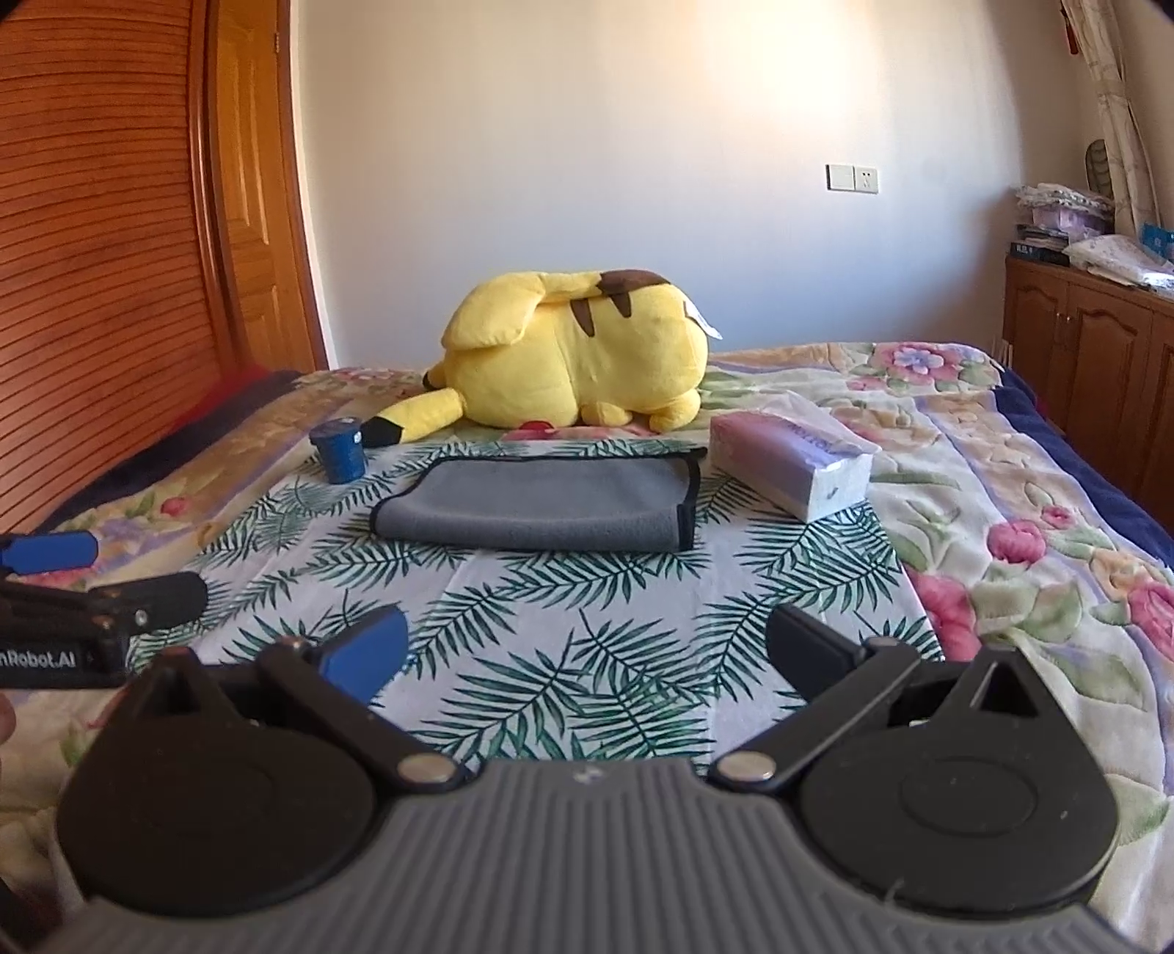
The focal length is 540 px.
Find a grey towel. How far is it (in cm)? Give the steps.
Position in the image: (523, 488)
Opposite edges: (374, 510), (695, 501)
Span in pixels = √((695 − 374)² + (510 − 501)²) = 321 px
Actual span ≈ 28.2 cm
Depth = focal length × actual span ÷ span in pixels = 540 × 28.2 ÷ 321 = 47.4 cm
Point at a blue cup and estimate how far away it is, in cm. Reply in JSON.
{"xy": [336, 439], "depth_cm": 55.3}
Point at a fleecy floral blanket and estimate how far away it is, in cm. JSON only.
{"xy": [1009, 555], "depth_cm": 38.2}
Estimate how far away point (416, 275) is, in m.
1.68
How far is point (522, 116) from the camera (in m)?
1.38
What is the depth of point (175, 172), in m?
0.64
